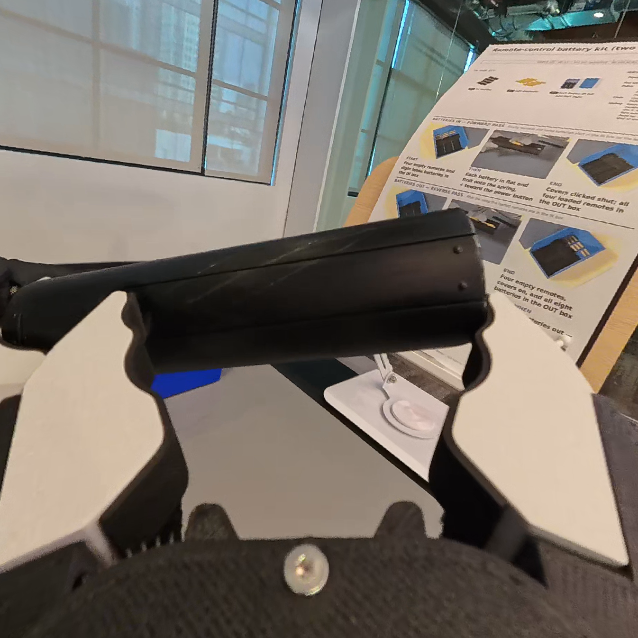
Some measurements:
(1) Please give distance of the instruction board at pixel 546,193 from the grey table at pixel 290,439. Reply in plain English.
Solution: Roughly 39.1 cm in a straight line.
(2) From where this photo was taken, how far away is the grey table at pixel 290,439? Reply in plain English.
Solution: Somewhere near 47.1 cm.
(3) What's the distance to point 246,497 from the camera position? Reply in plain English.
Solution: That's 38.2 cm.
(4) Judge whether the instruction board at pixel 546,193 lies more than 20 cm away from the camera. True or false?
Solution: true
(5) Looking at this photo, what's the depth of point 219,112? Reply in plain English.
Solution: About 301.5 cm from the camera.
